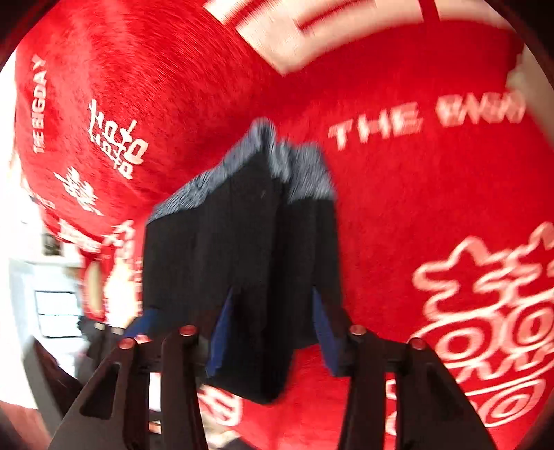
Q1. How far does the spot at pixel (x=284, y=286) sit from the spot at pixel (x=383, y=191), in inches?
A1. The distance from the spot at pixel (x=383, y=191) to the spot at pixel (x=284, y=286) is 4.2in.

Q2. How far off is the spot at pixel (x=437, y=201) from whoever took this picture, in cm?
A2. The z-distance from the camera to the spot at pixel (x=437, y=201) is 12.0cm.

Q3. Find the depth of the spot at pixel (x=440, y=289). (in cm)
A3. The z-distance from the camera to the spot at pixel (x=440, y=289) is 11.1cm.

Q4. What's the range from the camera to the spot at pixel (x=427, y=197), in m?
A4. From the lens, the spot at pixel (x=427, y=197) is about 0.126m away.

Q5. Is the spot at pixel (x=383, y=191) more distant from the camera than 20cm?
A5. nope

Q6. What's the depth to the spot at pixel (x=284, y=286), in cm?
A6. Measured from the camera, the spot at pixel (x=284, y=286) is 15.1cm away.

